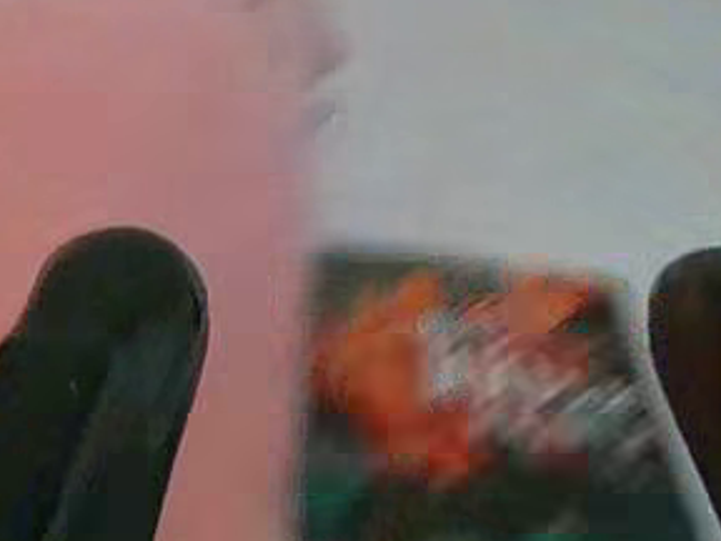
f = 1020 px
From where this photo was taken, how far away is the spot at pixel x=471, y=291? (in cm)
39.9

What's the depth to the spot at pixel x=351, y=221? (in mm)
443

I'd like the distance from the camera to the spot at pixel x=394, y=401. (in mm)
340

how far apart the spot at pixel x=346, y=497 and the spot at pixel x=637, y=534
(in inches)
3.6

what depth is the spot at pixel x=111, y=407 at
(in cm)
7.4

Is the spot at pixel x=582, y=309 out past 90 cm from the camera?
No

